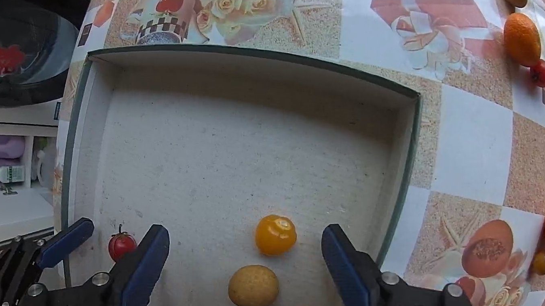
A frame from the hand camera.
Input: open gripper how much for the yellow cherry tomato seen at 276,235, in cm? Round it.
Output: roughly 2 centimetres
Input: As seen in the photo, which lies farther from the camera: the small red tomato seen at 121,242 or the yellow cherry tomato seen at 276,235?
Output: the small red tomato
